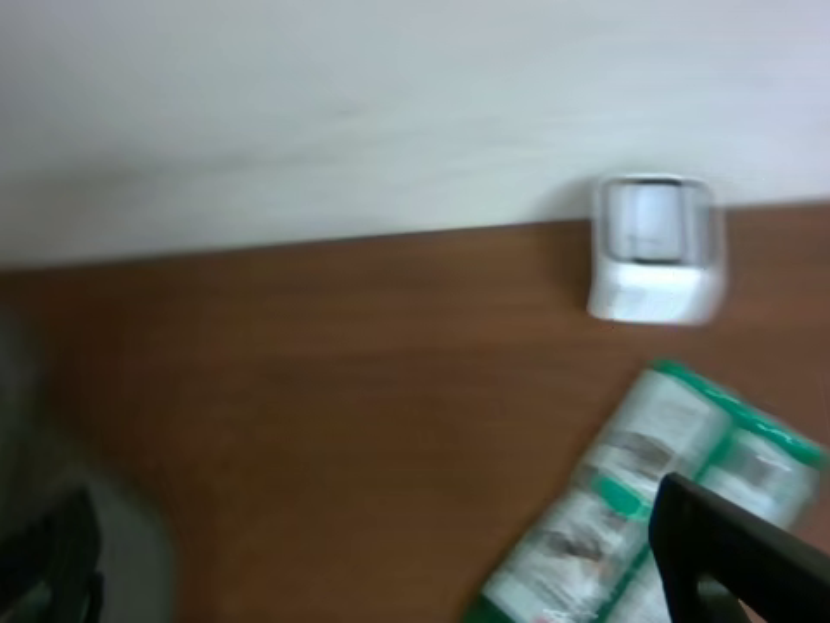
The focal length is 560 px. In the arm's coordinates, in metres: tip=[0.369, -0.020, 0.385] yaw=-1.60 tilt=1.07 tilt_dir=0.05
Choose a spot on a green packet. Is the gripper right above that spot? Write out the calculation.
Green packet: pixel (574, 577)
Where the gripper would land: below the image
Offset right in the image: about 0.103 m
Offset up in the image: about 0.050 m
Image right, in the arm's axes = (cos(yaw), sin(yaw)) = (cos(-1.60), sin(-1.60)) = (-0.029, -1.000)
Image up, in the arm's axes = (-sin(yaw), cos(yaw)) = (1.000, -0.029)
Move = offset right * image right + offset up * image up = 0.103 * (-0.029, -1.000) + 0.050 * (1.000, -0.029) = (0.047, -0.104) m
Goal = tip + move = (0.369, -0.020) + (0.047, -0.104) = (0.416, -0.124) m
Length of the move = sqrt(0.047^2 + (-0.104)^2) = 0.114 m
Lined up (within 0.02 m)? 0.114 >= 0.02, so no
